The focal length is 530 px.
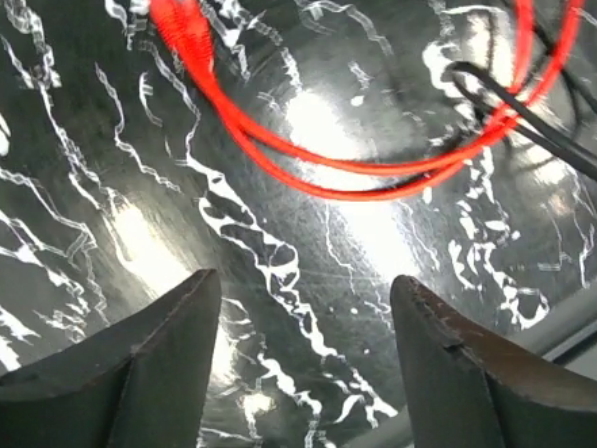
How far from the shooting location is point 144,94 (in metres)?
0.299

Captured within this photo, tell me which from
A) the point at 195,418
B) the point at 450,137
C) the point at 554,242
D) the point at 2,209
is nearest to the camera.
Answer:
the point at 195,418

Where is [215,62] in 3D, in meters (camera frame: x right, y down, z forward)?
(-0.047, -0.093, 0.303)

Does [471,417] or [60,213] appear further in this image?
[60,213]

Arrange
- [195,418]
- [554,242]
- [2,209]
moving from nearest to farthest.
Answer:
1. [195,418]
2. [2,209]
3. [554,242]

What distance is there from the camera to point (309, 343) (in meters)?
0.343

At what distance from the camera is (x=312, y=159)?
31.0 cm

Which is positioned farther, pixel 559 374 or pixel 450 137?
pixel 450 137

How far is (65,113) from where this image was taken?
29.5 centimetres

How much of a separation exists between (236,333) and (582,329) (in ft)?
0.817

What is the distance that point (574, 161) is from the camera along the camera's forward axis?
350 millimetres

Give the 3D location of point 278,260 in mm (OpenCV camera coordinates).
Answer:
(-12, 23, 329)

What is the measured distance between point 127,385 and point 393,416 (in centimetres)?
31.9

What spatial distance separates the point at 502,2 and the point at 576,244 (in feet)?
0.562

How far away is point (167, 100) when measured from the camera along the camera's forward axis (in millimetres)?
302

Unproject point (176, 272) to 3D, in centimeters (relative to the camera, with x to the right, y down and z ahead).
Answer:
(-7.3, 2.9, 32.1)

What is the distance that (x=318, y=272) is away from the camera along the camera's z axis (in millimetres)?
335

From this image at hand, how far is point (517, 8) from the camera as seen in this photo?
12.78 inches

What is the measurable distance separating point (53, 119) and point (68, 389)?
26.6 cm

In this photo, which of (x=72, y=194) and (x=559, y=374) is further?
(x=72, y=194)

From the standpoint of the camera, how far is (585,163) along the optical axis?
352 mm

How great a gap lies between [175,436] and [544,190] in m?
0.318

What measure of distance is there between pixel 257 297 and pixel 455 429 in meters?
0.250
